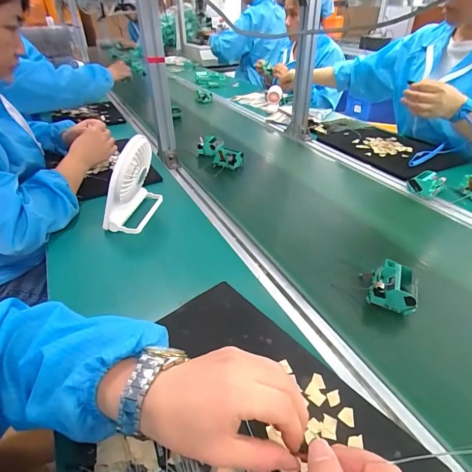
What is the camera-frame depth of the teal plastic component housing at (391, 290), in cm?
46.3
